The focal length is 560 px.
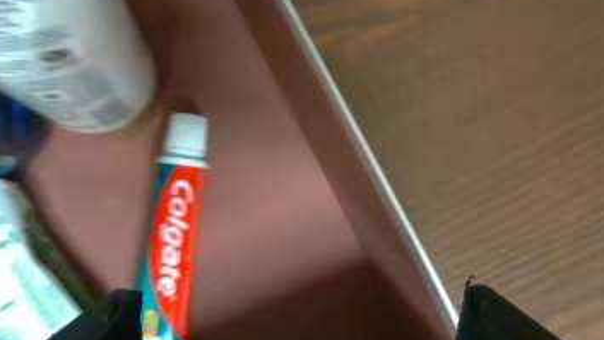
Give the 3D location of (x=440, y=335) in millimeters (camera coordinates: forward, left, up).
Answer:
(186, -45, -53)

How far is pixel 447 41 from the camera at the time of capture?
0.892ft

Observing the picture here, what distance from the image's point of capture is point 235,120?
0.257 metres

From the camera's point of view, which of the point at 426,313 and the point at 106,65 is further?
the point at 426,313

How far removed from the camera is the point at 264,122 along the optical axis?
0.848 ft

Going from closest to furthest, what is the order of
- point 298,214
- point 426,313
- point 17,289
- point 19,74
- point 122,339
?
1. point 122,339
2. point 19,74
3. point 426,313
4. point 17,289
5. point 298,214

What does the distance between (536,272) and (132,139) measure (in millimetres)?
195

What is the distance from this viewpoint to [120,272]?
24.5 cm

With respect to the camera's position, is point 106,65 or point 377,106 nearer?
point 106,65

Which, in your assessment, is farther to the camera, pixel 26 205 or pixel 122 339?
pixel 26 205

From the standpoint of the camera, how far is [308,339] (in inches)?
9.80

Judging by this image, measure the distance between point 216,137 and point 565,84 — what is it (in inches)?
6.83

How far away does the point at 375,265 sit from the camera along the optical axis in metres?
0.251

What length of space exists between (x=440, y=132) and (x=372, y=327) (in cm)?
9.5

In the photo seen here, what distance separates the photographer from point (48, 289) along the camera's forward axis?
0.702 feet

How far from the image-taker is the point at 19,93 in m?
0.169

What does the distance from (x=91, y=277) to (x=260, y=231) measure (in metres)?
0.076

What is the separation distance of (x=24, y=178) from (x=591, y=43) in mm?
280

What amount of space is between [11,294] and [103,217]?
49mm

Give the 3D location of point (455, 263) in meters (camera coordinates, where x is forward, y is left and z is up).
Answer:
(0.260, -0.070, -0.043)

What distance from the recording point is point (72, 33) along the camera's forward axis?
13.5cm

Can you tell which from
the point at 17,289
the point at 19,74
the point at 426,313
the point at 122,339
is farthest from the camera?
the point at 17,289

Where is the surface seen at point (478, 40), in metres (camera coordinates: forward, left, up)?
(0.273, -0.088, 0.065)
